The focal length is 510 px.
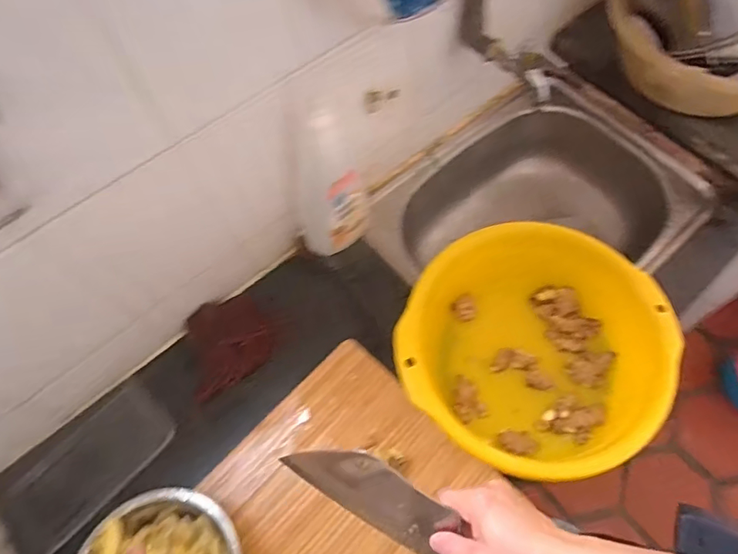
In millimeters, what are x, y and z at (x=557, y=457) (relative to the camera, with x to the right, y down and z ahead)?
(224, 214, 581)

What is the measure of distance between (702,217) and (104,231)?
80.8 centimetres

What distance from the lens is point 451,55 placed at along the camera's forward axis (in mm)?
694

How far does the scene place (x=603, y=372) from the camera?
0.609m

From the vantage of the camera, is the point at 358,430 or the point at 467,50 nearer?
the point at 358,430

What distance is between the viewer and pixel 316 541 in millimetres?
591

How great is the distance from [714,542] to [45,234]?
581mm

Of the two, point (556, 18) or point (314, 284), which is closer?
point (314, 284)

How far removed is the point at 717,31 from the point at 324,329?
684 millimetres

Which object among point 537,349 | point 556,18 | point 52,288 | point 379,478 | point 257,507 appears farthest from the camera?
point 556,18

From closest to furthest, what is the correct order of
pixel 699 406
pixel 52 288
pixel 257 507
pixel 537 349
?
pixel 52 288 → pixel 257 507 → pixel 537 349 → pixel 699 406

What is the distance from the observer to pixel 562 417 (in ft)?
1.922

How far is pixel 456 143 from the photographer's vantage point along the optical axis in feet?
2.626

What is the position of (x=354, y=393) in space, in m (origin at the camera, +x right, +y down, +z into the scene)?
(-0.018, 0.151, 0.656)

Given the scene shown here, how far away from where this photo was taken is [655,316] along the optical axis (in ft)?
1.843

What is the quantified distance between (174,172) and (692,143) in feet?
2.456

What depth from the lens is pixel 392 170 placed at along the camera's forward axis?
0.780 metres

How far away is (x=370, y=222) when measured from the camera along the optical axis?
2.436ft

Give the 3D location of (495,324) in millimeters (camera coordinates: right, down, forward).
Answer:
(173, 65, 678)

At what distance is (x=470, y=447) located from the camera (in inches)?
20.04

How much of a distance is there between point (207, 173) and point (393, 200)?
28.6cm

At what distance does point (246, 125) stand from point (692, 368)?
4.539 ft

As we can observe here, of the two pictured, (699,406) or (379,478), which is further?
(699,406)
